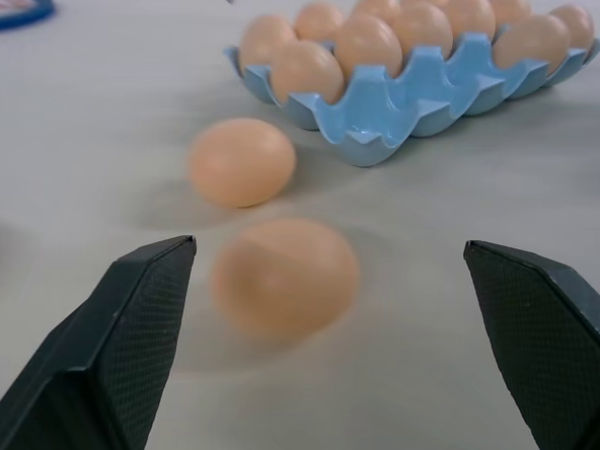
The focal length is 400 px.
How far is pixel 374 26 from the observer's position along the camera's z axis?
241 millimetres

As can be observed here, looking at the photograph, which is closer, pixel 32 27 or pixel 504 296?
pixel 504 296

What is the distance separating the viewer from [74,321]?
6.3 cm

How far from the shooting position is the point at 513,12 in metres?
0.284

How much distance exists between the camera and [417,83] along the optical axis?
0.242 m

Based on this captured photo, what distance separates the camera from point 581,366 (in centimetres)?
6.2

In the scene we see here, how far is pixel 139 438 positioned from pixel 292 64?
0.660ft

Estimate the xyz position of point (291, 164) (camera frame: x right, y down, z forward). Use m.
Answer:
(-0.004, -0.029, 0.190)

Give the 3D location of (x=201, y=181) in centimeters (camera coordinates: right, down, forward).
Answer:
(-4.5, -2.0, 18.2)

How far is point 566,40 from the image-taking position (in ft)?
0.803

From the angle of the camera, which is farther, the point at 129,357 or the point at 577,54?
the point at 577,54

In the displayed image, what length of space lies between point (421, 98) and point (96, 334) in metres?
0.231

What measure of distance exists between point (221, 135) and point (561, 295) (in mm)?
146

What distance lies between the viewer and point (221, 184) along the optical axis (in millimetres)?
180

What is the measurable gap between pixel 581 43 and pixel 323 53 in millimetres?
178

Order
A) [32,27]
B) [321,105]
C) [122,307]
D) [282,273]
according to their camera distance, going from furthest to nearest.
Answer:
1. [32,27]
2. [321,105]
3. [282,273]
4. [122,307]

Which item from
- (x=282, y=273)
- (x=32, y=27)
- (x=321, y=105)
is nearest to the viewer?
(x=282, y=273)

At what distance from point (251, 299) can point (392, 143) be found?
0.438 ft

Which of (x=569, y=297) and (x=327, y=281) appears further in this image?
(x=327, y=281)

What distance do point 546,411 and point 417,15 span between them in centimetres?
25.4

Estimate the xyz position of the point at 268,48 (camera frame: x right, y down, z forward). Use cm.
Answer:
(-2.0, -11.2, 25.3)

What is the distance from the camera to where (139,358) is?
0.226ft

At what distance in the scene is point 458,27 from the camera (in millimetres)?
271
